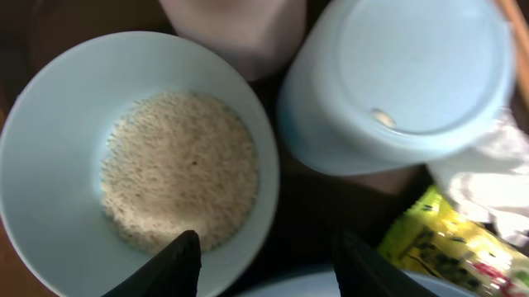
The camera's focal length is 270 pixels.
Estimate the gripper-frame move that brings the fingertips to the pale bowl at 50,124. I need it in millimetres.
94 mm to the left / 31 mm up / 39 mm forward
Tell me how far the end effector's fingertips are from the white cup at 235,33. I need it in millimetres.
around 82 mm
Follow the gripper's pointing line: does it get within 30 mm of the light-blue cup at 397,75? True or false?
false
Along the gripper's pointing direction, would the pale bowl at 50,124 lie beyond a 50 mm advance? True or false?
false
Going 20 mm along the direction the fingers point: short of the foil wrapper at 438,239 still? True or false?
true
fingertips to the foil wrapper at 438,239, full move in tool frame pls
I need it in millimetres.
94 mm to the right / 35 mm down / 37 mm forward
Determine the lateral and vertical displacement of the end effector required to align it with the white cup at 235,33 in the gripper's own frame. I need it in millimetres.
11 mm to the left / 67 mm up
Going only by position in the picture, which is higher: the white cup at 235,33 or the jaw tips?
the white cup at 235,33
